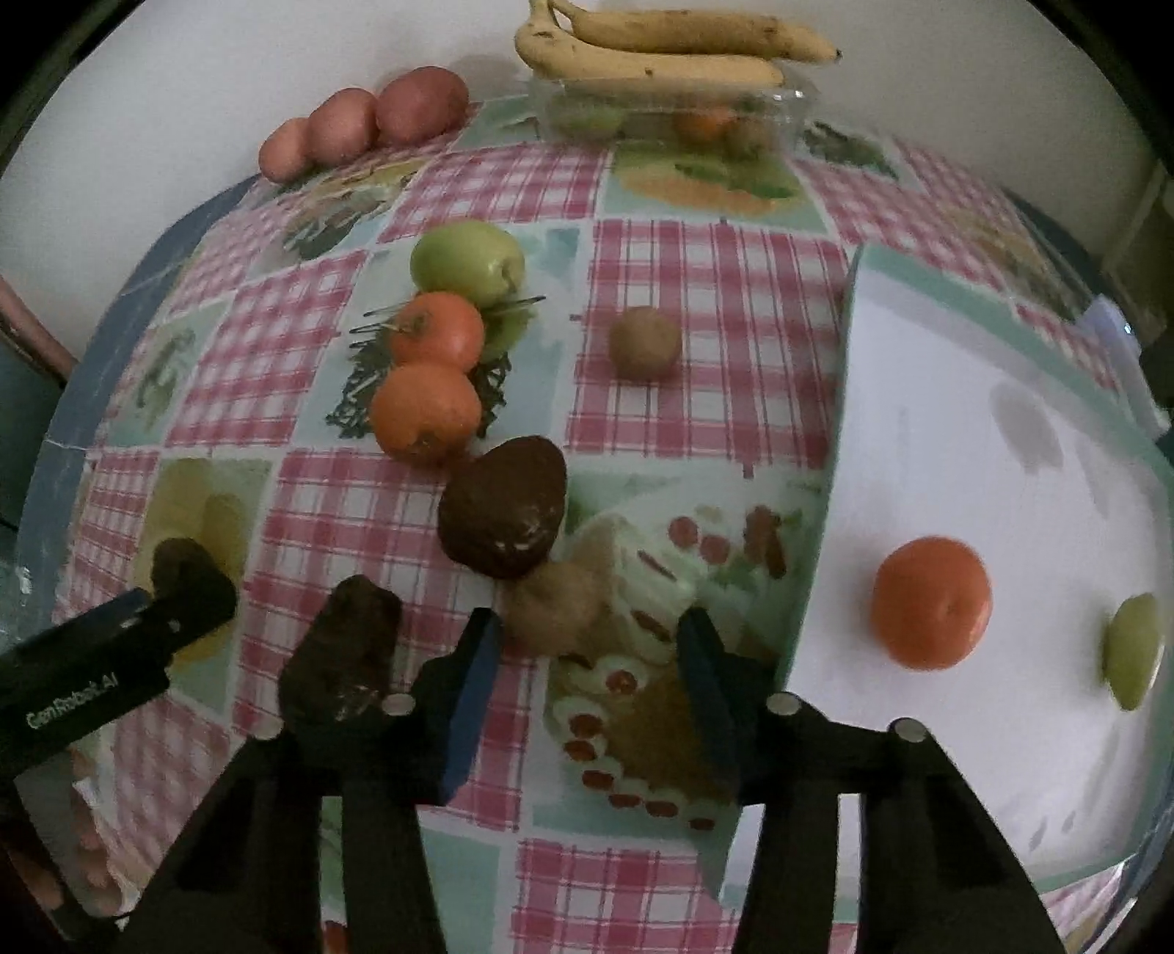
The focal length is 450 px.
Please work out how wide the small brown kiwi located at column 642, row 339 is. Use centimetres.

2.5 cm or so.

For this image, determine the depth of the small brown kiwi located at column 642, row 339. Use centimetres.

14.0 cm.

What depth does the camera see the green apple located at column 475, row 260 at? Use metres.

The camera is 0.147 m from the green apple located at column 475, row 260.

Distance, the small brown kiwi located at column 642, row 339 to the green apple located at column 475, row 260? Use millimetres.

Just about 70 mm.

